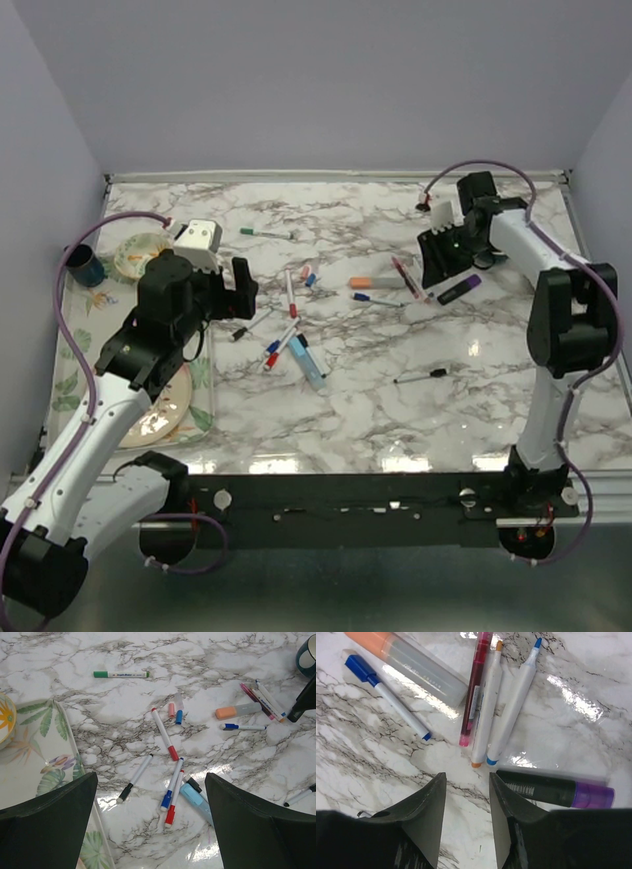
What's the depth of the leaf-patterned tray @ (74, 750) in this frame?

14.2 in

Estimate how far from the lens the red cap @ (169, 816) is.

13.7 in

What's the distance from my viewpoint to the light blue highlighter @ (196, 801)?

14.1 in

The spot at (142, 639) — depth?

18.9 in

How far into the scene is the spot at (96, 848), counting from the camera?

12.6 in

Find the real distance, not the image one, between the spot at (78, 848) and the light blue highlighter @ (196, 801).

10.7 in

